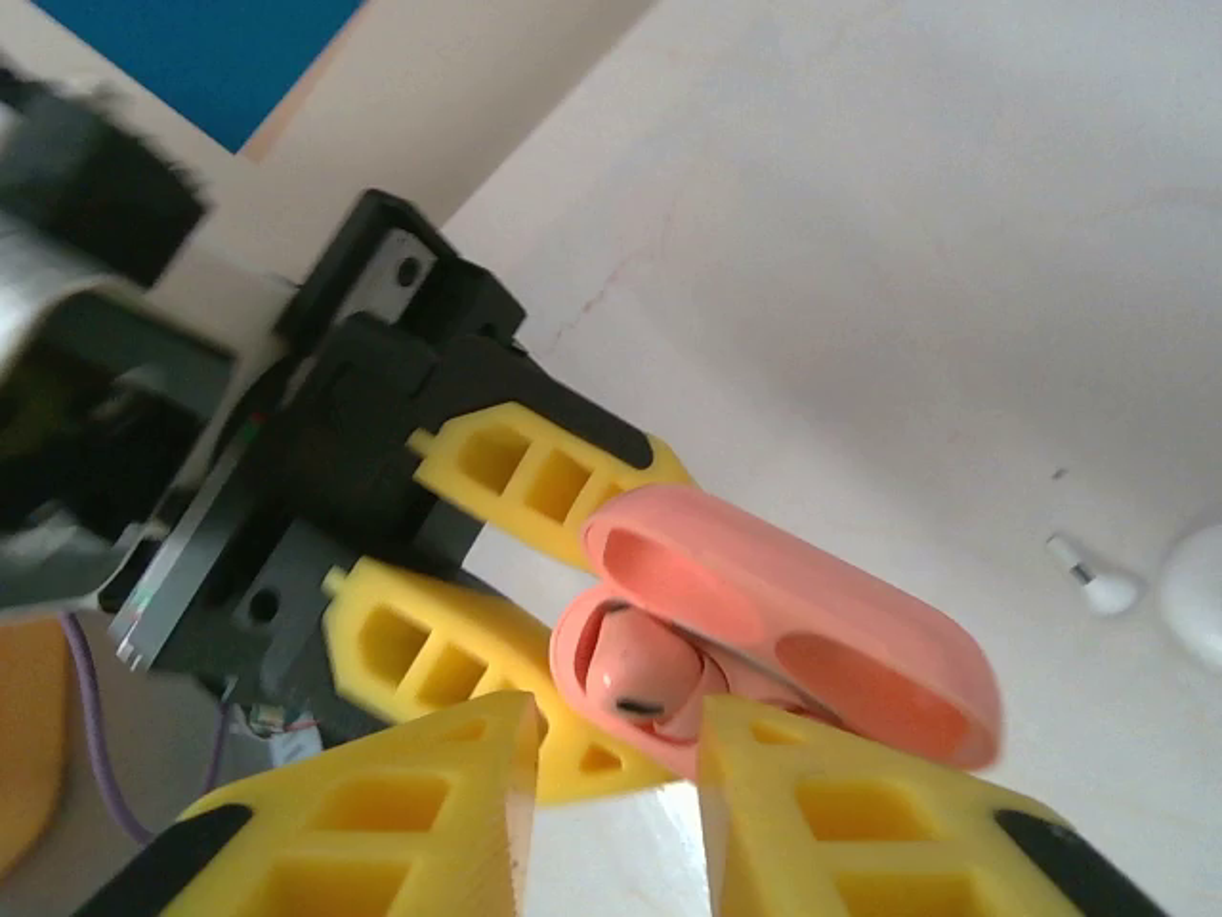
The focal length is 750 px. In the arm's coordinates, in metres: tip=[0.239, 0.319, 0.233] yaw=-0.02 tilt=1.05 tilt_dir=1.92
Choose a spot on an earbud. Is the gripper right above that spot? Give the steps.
Earbud: at (646, 669)
Spot straight below the gripper: (678, 741)
Offset right in the picture: about -0.001 m
Offset up in the picture: about 0.009 m
Picture right, in the arm's axes = (cos(yaw), sin(yaw)) = (cos(-0.02), sin(-0.02)) = (1.000, -0.020)
Picture up, in the arm's axes = (-sin(yaw), cos(yaw)) = (0.020, 1.000)
Move = offset right * picture right + offset up * picture up = -0.001 * (1.000, -0.020) + 0.009 * (0.020, 1.000) = (-0.001, 0.009) m
Target = tip + move = (0.239, 0.319) + (-0.001, 0.009) = (0.238, 0.328) m
Length of the move = sqrt((-0.001)^2 + 0.009^2) = 0.009 m
Lined up (within 0.02 m)? 0.009 < 0.02, so yes
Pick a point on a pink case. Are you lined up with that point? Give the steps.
Pink case: at (808, 635)
Spot straight below the gripper: (678, 741)
Offset right in the picture: about 0.023 m
Offset up in the picture: about 0.010 m
Picture right, in the arm's axes = (cos(yaw), sin(yaw)) = (cos(-0.02), sin(-0.02)) = (1.000, -0.020)
Picture up, in the arm's axes = (-sin(yaw), cos(yaw)) = (0.020, 1.000)
Move = offset right * picture right + offset up * picture up = 0.023 * (1.000, -0.020) + 0.010 * (0.020, 1.000) = (0.023, 0.010) m
Target = tip + move = (0.239, 0.319) + (0.023, 0.010) = (0.262, 0.329) m
Length of the move = sqrt(0.023^2 + 0.010^2) = 0.025 m
Lined up (within 0.02 m)? 0.025 >= 0.02, so no
